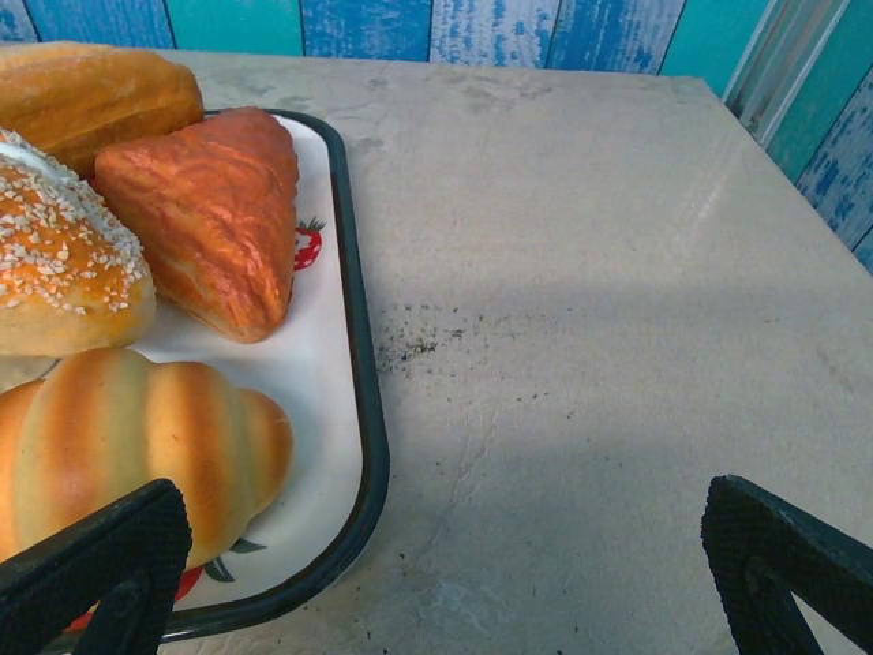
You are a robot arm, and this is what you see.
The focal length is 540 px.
How far do I need to slide sideways to line up with the tray seen at (341,410)?
1. 3.6cm left
2. 3.6cm right
=> 1. 3.6cm left
How far in front of the tool tip does the tray seen at (341,410) sit along the approach axis, ignoring sideways offset?
1. 4.0cm
2. 8.2cm
=> 2. 8.2cm
